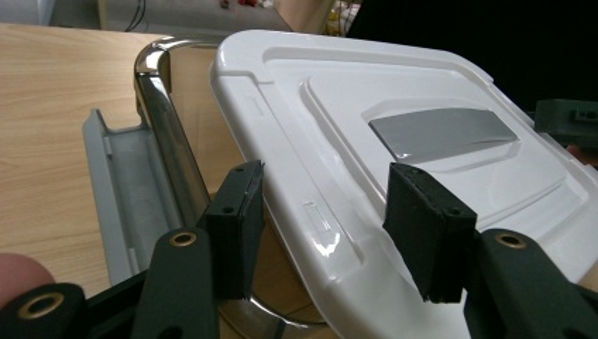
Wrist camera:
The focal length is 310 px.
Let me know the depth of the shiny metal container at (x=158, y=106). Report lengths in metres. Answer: Its depth is about 0.126 m.
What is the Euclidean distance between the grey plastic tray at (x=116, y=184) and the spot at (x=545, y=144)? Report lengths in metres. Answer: Just about 0.279 m.
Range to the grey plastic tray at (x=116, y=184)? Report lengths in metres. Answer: It's about 0.117 m away.
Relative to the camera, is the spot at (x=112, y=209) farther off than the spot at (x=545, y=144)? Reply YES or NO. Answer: NO
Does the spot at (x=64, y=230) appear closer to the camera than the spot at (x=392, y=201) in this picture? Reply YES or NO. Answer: NO
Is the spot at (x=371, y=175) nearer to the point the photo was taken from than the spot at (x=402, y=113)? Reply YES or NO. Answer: YES
